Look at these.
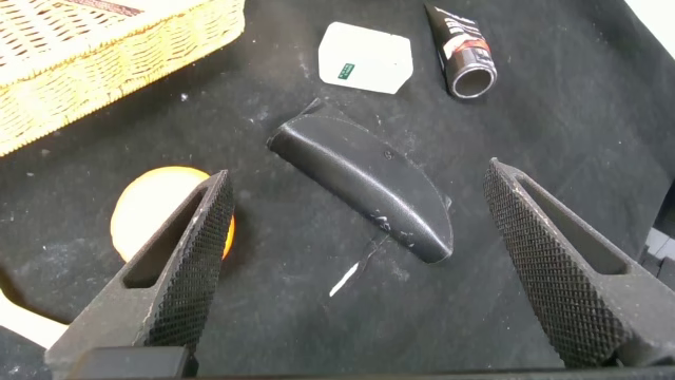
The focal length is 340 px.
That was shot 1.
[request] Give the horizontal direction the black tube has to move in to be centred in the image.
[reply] left
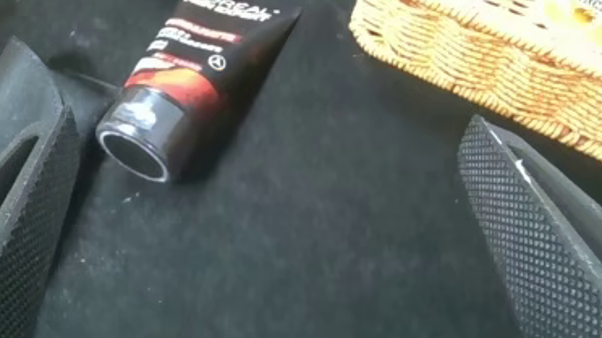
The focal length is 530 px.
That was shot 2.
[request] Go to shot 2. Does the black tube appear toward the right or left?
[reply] left
